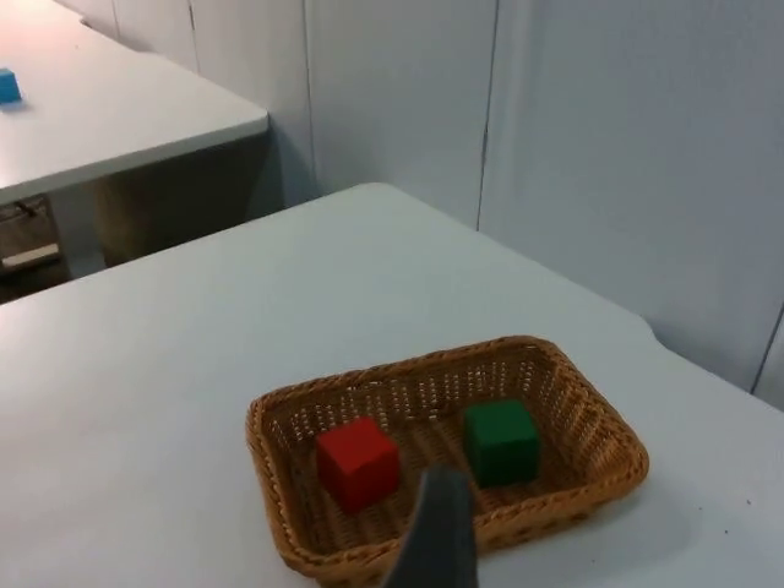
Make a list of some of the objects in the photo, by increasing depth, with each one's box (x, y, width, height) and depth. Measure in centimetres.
1. red cube: [316, 418, 85, 95], 58.1 cm
2. green cube: [463, 399, 77, 89], 60.2 cm
3. brown wicker basket: [246, 337, 402, 249], 63.1 cm

